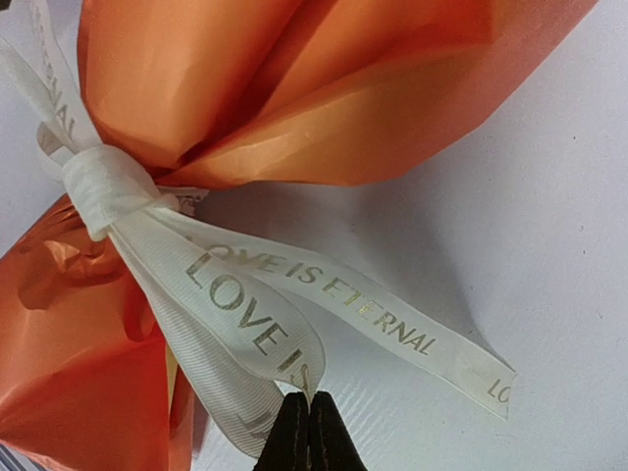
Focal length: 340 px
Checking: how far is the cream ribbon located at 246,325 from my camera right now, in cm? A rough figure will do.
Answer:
9 centimetres
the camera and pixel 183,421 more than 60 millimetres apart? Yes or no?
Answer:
yes
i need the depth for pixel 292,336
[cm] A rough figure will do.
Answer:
9 centimetres
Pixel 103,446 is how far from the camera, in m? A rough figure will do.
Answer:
0.10 metres
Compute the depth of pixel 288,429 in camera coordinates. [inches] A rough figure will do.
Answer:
3 inches
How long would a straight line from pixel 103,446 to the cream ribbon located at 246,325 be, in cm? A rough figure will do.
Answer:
9 centimetres
